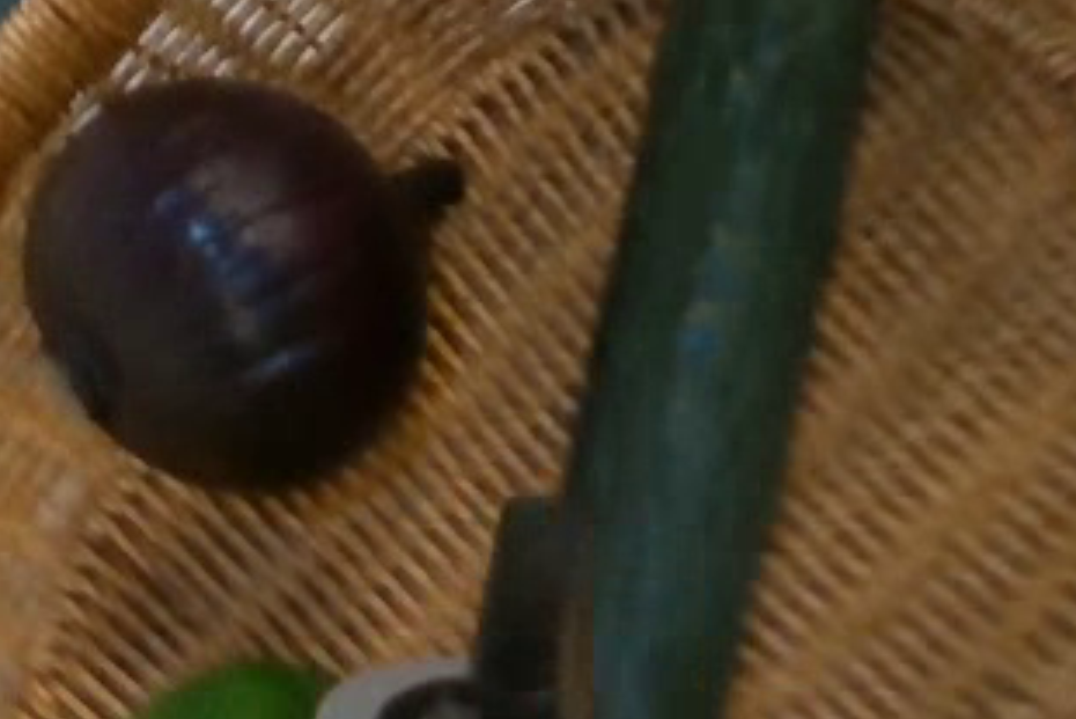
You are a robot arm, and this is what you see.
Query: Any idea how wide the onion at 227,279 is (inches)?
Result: 3.0 in.
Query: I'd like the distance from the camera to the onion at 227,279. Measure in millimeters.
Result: 371 mm.
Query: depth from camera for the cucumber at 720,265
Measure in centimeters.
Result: 36.3 cm.
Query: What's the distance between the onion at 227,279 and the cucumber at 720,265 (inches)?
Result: 3.4 in.
